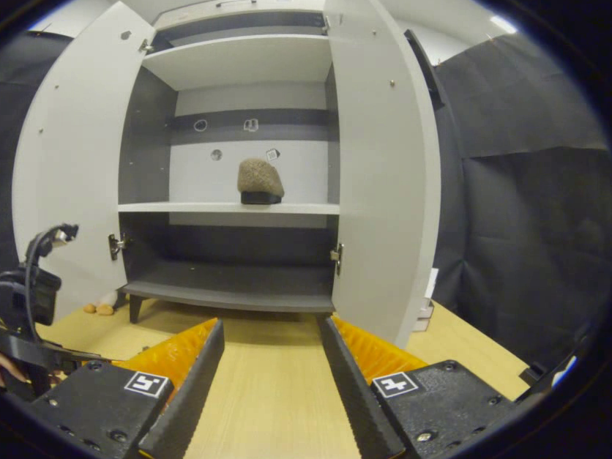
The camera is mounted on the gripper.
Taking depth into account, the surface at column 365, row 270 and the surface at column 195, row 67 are 700 mm apart.
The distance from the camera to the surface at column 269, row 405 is 257 mm.
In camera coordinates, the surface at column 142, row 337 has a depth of 373 mm.
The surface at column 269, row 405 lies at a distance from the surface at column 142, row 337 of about 335 mm.
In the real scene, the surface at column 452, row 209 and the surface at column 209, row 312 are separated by 1081 mm, point to point.
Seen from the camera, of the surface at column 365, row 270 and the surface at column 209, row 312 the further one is the surface at column 209, row 312.
